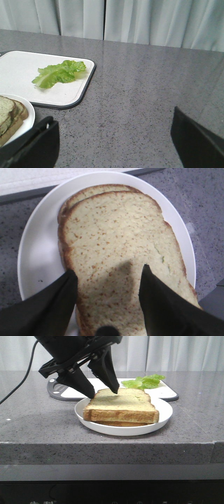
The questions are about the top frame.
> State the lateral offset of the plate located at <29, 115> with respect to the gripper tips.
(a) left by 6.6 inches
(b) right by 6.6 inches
(a) left by 6.6 inches
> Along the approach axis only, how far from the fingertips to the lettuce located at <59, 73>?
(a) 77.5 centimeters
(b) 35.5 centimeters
(b) 35.5 centimeters
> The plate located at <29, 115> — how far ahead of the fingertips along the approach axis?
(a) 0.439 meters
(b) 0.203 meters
(b) 0.203 meters
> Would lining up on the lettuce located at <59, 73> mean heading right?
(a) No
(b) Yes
(a) No
